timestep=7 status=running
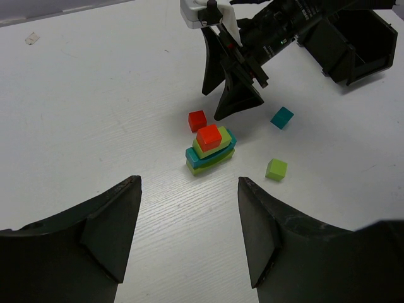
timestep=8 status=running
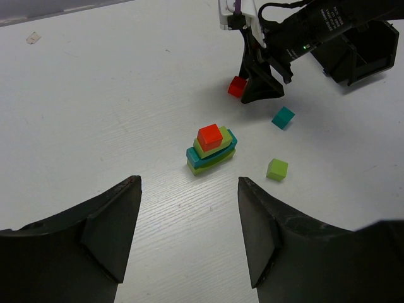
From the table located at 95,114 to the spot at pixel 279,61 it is 32 centimetres.
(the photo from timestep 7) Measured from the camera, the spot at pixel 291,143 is 44 centimetres away.
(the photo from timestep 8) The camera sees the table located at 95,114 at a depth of 43 centimetres.
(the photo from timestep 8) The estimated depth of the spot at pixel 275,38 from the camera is 36 centimetres.
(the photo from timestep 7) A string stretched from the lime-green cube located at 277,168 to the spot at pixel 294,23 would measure 20 centimetres.
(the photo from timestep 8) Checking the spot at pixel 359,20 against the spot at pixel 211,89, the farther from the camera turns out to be the spot at pixel 211,89.
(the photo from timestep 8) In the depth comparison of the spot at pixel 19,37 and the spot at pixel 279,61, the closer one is the spot at pixel 279,61.
